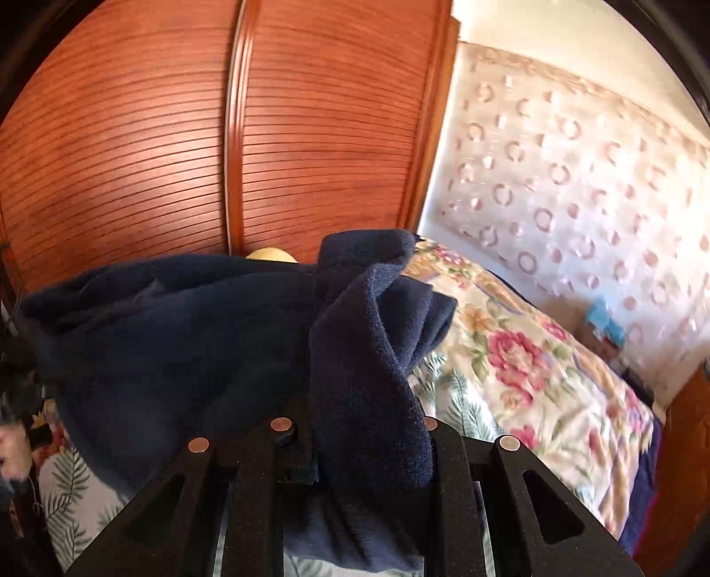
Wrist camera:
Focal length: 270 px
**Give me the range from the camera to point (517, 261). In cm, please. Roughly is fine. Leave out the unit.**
156

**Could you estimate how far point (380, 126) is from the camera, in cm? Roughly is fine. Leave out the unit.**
78

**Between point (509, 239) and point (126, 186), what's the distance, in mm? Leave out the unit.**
1888

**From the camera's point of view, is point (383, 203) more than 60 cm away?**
yes

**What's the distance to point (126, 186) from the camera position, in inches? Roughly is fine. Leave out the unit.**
17

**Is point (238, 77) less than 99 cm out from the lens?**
yes

